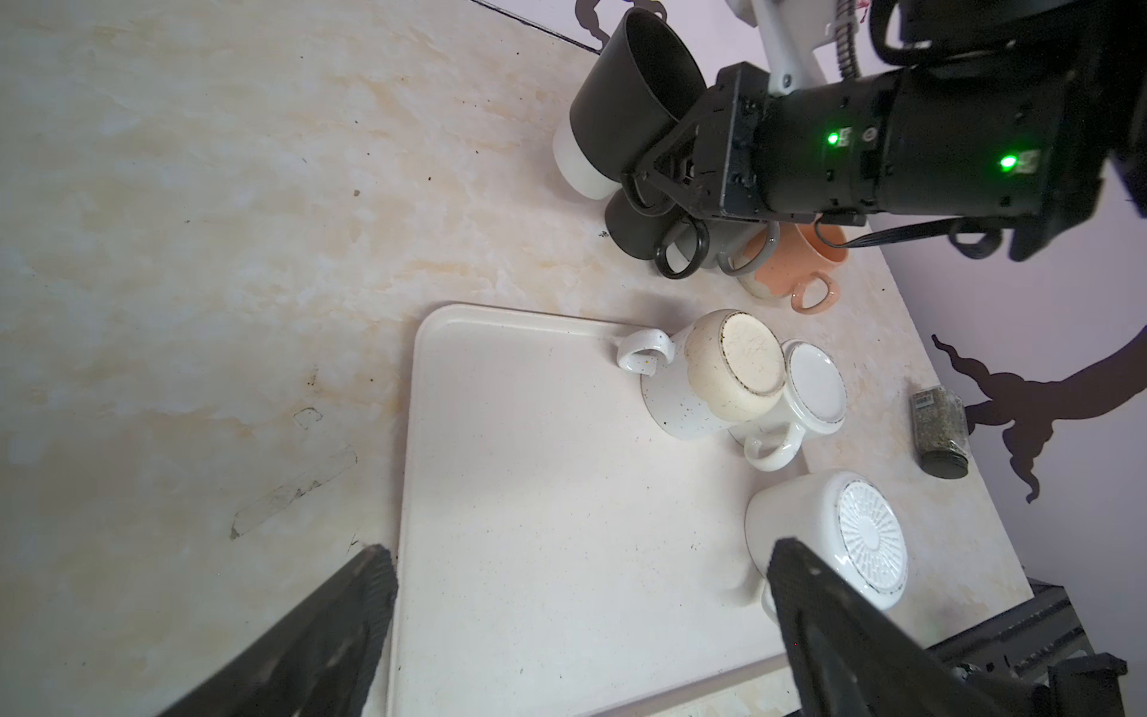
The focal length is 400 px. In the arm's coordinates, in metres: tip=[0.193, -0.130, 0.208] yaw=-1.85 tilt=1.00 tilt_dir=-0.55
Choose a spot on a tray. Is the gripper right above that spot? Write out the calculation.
Tray: pixel (579, 578)
Going straight down, the gripper lands at: (455, 568)
Error right in the picture ≈ 0.087 m
Error up in the picture ≈ -0.007 m
Picture right, in the arm's axes = (cos(yaw), sin(yaw)) = (cos(-1.85), sin(-1.85)) = (-0.276, -0.961)
Picture up, in the arm's axes = (-sin(yaw), cos(yaw)) = (0.961, -0.276)
Move = error right × picture right + error up × picture up = 0.087 × (-0.276, -0.961) + (-0.007) × (0.961, -0.276) = (-0.031, -0.082) m
Goal = tip + move = (0.193, -0.130) + (-0.031, -0.082) = (0.162, -0.212) m
Length of the move = √((-0.031)² + (-0.082)²) = 0.088 m
Lined up (within 0.02 m)? 0.088 ≥ 0.02, so no
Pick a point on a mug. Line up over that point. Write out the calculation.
Mug: pixel (711, 371)
Going straight down, the gripper lands at: (455, 568)
Error right in the picture ≈ 0.159 m
Error up in the picture ≈ 0.120 m
Picture right, in the arm's axes = (cos(yaw), sin(yaw)) = (cos(-1.85), sin(-1.85)) = (-0.276, -0.961)
Picture up, in the arm's axes = (-sin(yaw), cos(yaw)) = (0.961, -0.276)
Move = error right × picture right + error up × picture up = 0.159 × (-0.276, -0.961) + 0.120 × (0.961, -0.276) = (0.071, -0.186) m
Goal = tip + move = (0.193, -0.130) + (0.071, -0.186) = (0.264, -0.316) m
Length of the move = √(0.071² + (-0.186)²) = 0.199 m
Lined up before moving (within 0.02 m)? 0.199 ≥ 0.02, so no
